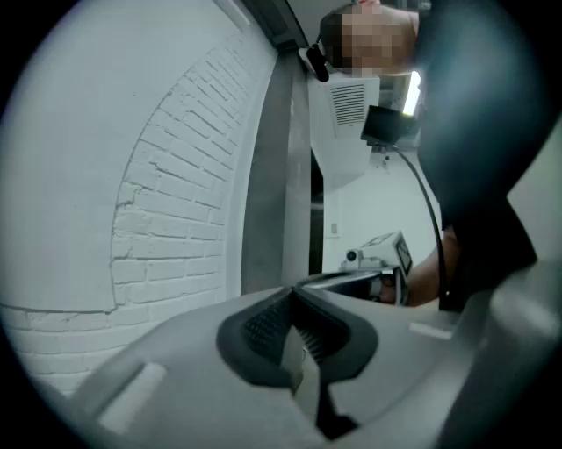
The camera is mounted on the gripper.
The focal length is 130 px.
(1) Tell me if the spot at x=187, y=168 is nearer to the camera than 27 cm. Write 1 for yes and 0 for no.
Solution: 0
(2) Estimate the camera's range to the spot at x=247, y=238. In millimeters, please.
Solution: Approx. 611 mm.
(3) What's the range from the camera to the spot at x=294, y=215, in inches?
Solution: Approx. 25.0 in.
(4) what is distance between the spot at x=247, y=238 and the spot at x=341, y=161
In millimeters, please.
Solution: Approx. 2833 mm.
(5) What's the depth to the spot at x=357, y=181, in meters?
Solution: Approx. 3.333 m.
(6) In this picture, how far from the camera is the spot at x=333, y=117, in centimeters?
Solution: Approx. 148.0 cm.
